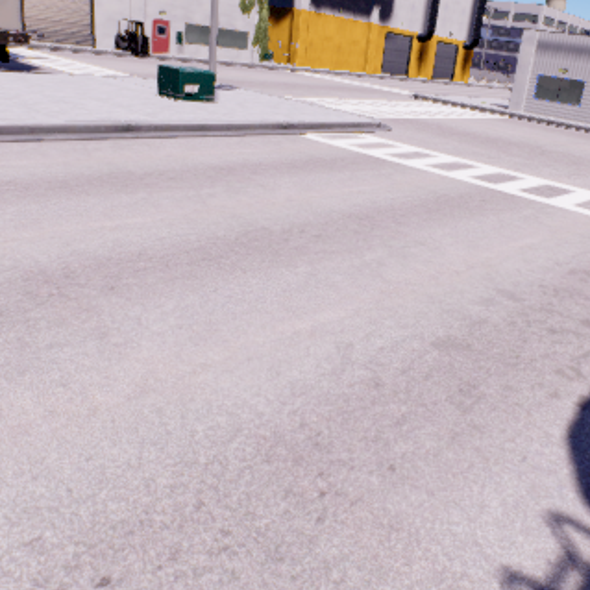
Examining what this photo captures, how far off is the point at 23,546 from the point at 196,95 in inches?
724

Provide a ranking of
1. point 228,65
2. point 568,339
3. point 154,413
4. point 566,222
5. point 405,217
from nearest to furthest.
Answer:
point 154,413, point 568,339, point 405,217, point 566,222, point 228,65

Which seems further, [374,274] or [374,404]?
[374,274]

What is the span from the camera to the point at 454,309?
673cm

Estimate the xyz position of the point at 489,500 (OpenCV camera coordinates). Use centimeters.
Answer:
(132, 137, 393)

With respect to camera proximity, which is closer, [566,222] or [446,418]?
[446,418]

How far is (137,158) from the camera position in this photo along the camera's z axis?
1251cm

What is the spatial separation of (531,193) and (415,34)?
5802cm

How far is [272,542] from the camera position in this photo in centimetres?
359

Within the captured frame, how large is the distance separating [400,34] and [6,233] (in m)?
62.9

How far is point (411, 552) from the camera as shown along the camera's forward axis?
354 centimetres

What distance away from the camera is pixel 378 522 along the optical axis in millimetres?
3737

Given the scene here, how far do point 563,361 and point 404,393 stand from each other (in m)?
1.91

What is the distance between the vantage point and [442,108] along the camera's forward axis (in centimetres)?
3329

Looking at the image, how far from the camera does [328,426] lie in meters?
4.60

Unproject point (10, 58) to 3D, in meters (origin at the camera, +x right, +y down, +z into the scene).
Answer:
(-13.27, -11.39, 29.85)

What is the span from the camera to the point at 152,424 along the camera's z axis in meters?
4.54

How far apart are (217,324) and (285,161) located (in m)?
8.43

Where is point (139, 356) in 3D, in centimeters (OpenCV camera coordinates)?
(-127, 49, 540)

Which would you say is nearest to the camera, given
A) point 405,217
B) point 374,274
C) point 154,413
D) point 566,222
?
point 154,413

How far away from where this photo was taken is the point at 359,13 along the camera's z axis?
187ft

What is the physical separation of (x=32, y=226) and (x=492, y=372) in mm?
6077

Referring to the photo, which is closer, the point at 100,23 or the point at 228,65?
the point at 100,23
